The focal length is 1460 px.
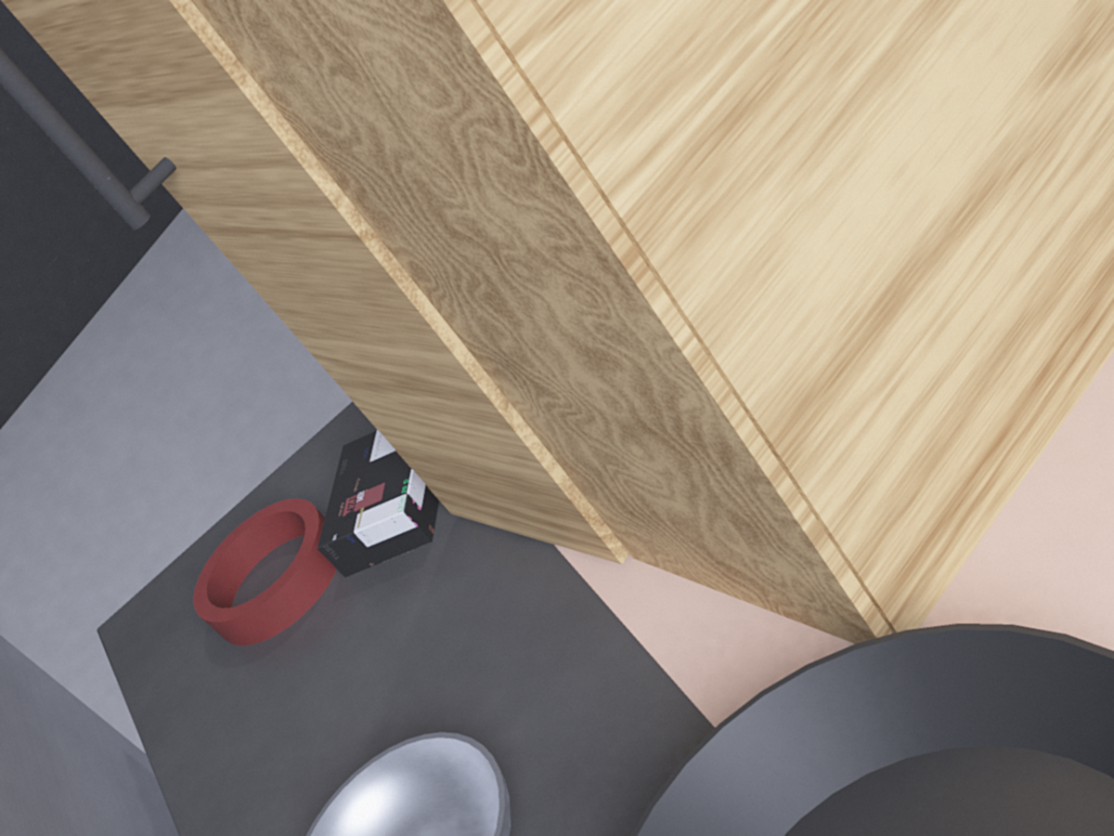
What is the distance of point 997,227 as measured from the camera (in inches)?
23.64

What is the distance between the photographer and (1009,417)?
627mm

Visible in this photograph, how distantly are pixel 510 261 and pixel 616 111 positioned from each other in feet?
0.314

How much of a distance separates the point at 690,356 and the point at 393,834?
309 millimetres

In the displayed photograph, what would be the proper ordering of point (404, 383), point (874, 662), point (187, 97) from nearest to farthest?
point (874, 662) < point (187, 97) < point (404, 383)

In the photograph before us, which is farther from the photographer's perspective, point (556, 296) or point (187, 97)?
point (187, 97)

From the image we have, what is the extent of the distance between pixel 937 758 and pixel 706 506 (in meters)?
0.137

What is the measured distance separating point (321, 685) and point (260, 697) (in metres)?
0.048

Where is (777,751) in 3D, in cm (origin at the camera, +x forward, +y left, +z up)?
(57.4, -8.7, -13.1)

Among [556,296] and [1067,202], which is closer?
[556,296]

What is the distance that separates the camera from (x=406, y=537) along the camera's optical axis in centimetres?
85.3

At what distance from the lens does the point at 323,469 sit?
98.6cm

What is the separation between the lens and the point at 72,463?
10.808 ft

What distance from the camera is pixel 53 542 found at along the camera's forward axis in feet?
10.026

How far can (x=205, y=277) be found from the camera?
366.0 cm

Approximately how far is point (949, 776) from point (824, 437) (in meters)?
0.136

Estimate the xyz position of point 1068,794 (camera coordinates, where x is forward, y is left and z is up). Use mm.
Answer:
(520, -182, -134)

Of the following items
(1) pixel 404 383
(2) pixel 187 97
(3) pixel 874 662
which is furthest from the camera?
(1) pixel 404 383

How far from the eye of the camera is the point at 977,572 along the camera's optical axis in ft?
2.028

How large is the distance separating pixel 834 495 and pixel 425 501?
35.2 cm

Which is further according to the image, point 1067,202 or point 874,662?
point 1067,202

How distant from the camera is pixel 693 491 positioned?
2.014 feet

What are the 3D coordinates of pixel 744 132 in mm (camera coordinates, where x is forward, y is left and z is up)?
(508, -65, 100)
